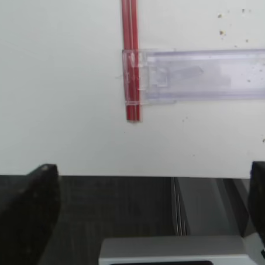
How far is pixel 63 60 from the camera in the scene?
0.685ft

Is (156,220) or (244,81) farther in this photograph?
(156,220)

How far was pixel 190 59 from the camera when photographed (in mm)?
197

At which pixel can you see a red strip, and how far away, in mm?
(130, 55), 200 mm

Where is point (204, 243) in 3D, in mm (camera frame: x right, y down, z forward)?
(58, 89, 233)

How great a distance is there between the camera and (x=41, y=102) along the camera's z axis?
22.2 cm

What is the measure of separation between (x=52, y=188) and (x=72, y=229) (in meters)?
1.13

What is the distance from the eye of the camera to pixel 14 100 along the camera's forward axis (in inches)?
8.83

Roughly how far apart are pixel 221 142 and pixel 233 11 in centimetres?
9.4

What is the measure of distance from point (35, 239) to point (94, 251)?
1.19 m

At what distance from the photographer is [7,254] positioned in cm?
8.5

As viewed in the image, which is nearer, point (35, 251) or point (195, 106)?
point (35, 251)

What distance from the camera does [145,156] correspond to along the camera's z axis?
228mm

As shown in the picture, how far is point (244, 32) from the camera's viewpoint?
7.36 inches

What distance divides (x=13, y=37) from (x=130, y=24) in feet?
0.28

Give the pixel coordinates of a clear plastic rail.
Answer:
[216,75]

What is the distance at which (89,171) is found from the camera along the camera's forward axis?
239 mm

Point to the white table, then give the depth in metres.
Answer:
(47, 77), 0.215 metres

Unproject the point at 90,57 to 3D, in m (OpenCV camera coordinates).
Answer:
(-0.030, -0.054, 0.205)

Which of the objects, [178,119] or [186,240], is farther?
[186,240]
